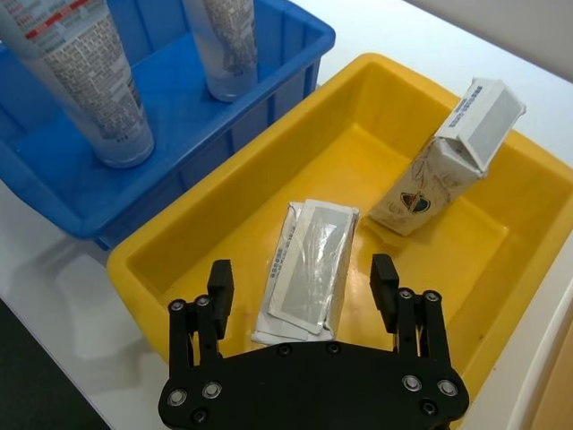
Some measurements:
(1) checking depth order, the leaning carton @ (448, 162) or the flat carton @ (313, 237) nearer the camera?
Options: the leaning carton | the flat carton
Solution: the flat carton
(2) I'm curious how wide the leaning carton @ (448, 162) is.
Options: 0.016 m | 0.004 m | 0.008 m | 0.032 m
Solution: 0.032 m
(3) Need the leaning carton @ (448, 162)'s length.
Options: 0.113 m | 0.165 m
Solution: 0.113 m
